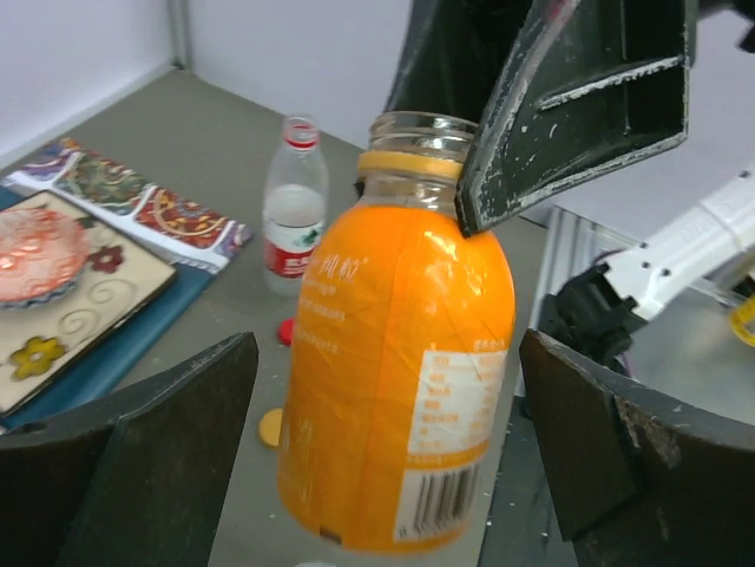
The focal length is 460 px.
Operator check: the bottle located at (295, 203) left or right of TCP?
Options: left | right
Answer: left
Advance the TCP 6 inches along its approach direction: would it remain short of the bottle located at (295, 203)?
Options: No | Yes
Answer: Yes
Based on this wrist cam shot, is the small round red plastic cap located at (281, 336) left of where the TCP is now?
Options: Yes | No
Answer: Yes
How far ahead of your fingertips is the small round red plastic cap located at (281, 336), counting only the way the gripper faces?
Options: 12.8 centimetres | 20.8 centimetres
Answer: 20.8 centimetres
